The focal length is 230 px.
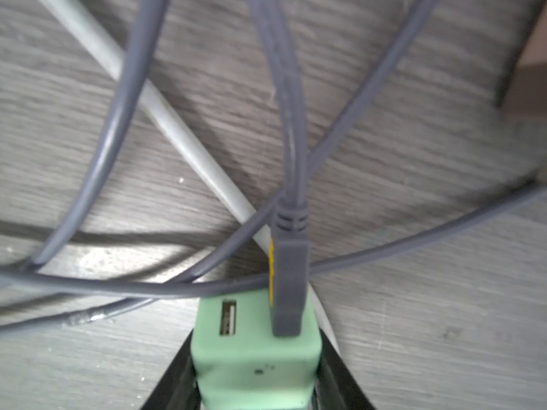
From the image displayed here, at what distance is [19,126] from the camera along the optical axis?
6.7 centimetres

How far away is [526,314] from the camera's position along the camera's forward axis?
11.3 centimetres

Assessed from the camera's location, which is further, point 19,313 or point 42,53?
point 19,313

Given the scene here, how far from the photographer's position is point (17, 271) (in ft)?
0.261

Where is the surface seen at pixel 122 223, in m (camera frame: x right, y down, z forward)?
(-0.055, 0.006, 0.082)

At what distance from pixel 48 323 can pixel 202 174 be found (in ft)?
0.304

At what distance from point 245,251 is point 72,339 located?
0.090 m

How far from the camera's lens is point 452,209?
91 millimetres

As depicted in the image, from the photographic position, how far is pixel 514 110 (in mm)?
76

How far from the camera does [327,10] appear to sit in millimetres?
65

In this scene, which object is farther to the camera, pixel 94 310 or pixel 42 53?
pixel 94 310

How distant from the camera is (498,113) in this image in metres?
0.079

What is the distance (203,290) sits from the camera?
0.083 metres

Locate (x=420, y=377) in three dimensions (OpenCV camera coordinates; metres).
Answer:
(0.075, 0.082, 0.124)

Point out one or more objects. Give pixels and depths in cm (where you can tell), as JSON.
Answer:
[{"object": "grey USB plug", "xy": [289, 284]}, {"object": "green charger cube", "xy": [255, 360], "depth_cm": 6.8}]

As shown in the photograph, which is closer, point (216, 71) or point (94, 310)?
point (216, 71)

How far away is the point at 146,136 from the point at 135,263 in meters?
0.047

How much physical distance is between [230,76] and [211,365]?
0.080 meters
